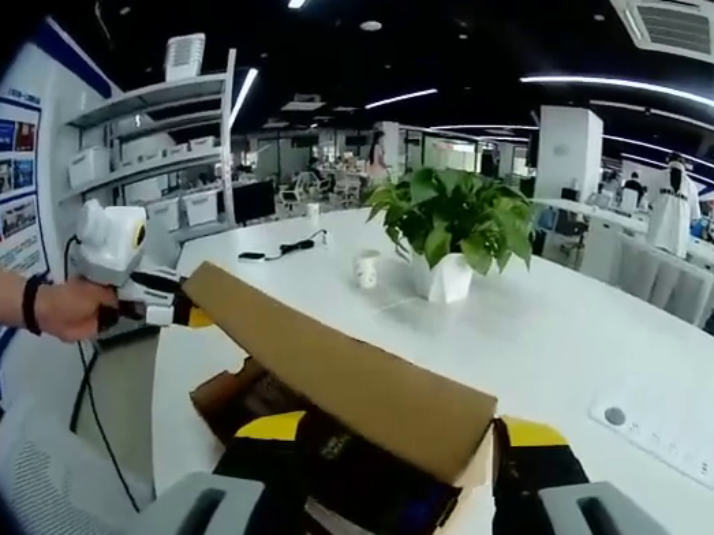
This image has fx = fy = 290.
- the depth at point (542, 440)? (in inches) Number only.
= 2.8
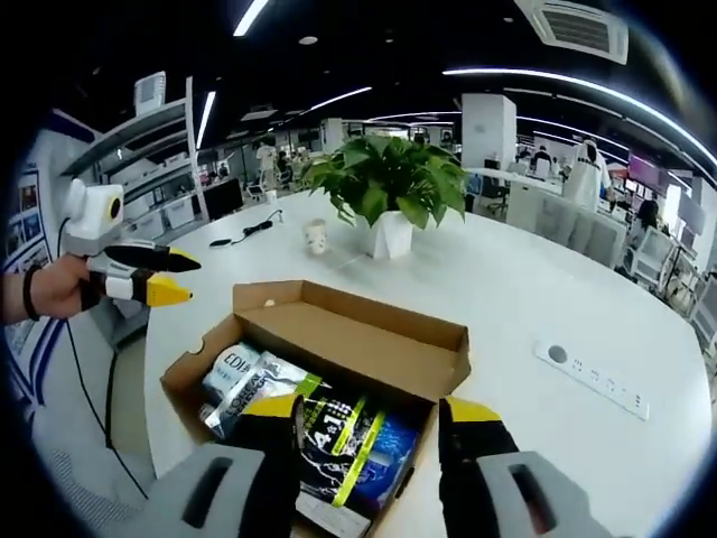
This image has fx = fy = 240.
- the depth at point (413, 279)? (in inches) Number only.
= 19.8
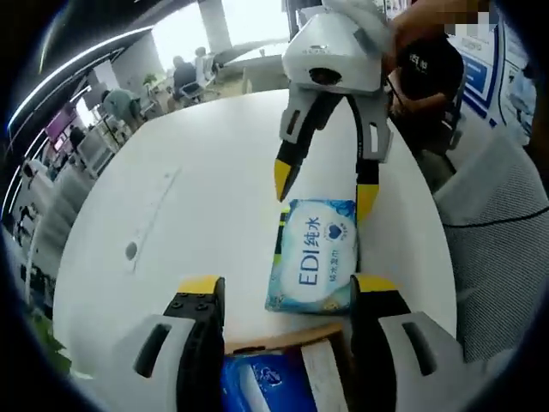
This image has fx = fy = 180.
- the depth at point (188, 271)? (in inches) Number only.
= 9.6
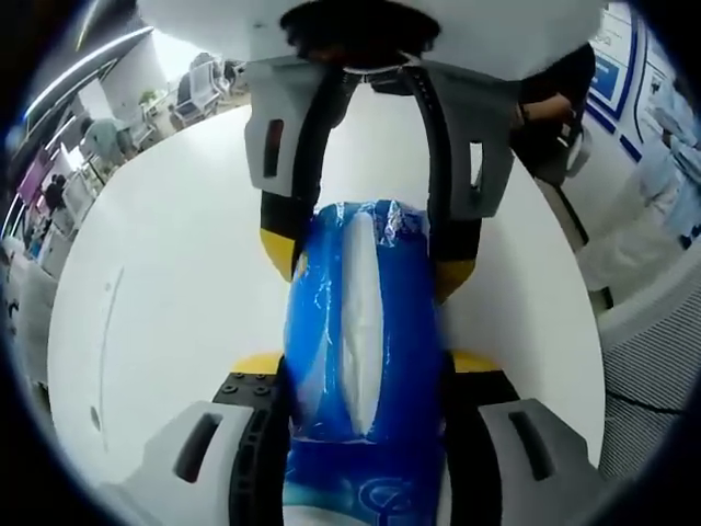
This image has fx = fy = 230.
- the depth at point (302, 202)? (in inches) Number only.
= 3.9
